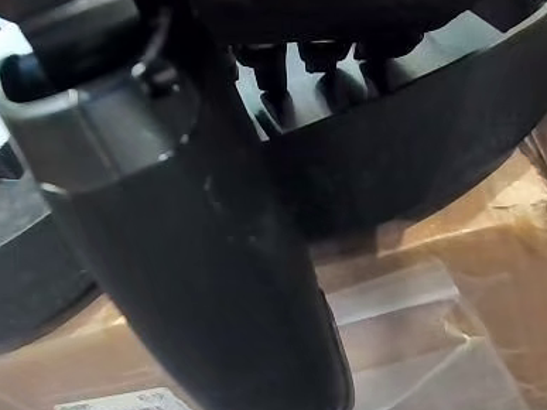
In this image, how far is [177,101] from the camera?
0.058 metres

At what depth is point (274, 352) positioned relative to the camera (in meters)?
0.080

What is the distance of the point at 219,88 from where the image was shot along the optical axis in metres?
0.064

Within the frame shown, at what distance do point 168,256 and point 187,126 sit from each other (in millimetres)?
21

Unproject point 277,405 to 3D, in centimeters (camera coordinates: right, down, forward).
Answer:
(0.1, 4.0, 8.6)

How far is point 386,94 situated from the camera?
0.300 ft

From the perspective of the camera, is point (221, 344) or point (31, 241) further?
point (31, 241)

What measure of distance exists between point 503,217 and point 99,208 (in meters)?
0.099

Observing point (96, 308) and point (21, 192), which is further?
point (21, 192)

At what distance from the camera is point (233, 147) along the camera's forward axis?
66mm

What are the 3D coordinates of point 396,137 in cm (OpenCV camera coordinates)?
(2.8, -1.5, 9.6)

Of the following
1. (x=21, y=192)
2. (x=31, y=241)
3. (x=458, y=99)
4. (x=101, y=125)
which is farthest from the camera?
(x=21, y=192)

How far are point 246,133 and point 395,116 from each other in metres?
0.040

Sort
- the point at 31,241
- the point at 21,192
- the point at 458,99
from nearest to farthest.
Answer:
the point at 458,99
the point at 31,241
the point at 21,192

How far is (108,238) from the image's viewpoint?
65 mm

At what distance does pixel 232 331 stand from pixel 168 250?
20mm

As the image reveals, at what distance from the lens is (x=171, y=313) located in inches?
2.89

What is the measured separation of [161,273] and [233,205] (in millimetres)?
16

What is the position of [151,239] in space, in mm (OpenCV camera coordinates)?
(-19, 5, 65)

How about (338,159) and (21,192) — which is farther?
(21,192)

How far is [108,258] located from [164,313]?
14 mm

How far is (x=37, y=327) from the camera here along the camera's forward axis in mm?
159

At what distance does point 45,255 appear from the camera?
135 mm
